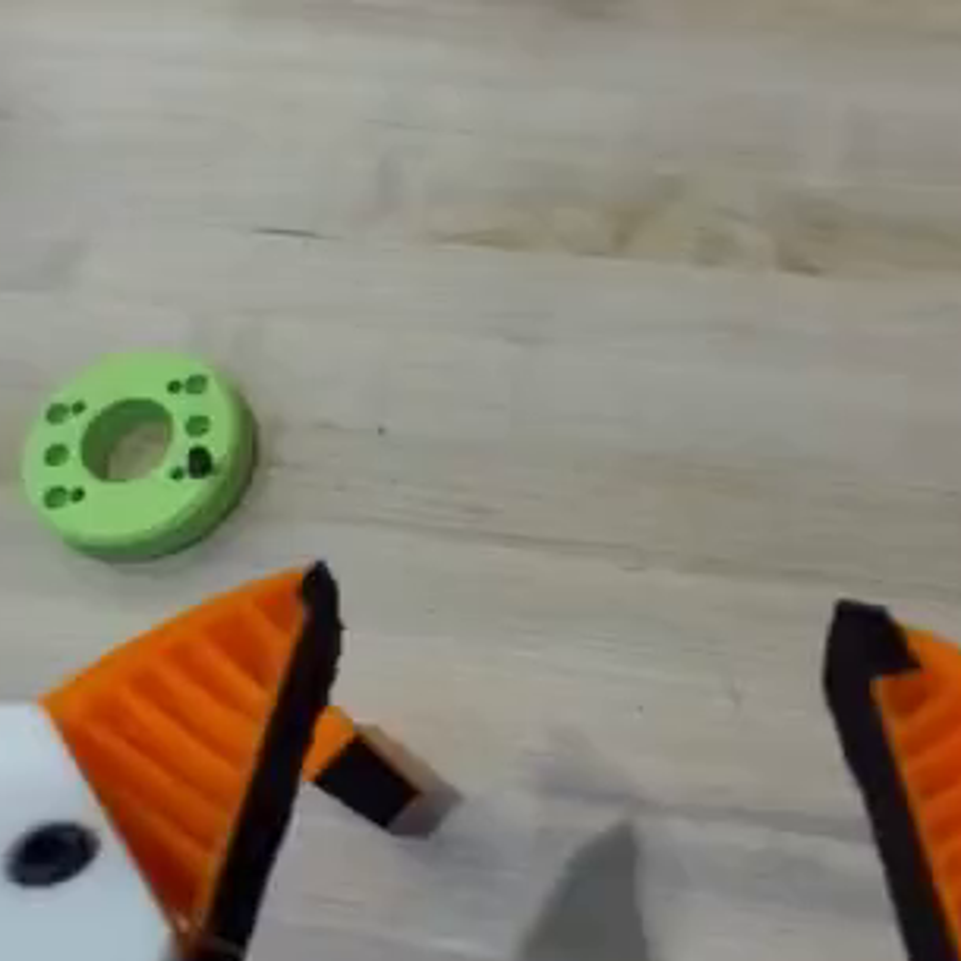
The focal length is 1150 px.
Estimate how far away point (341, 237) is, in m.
0.51
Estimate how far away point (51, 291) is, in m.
0.51
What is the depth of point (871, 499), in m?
0.43
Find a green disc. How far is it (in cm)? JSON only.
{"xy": [137, 452], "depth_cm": 47.2}
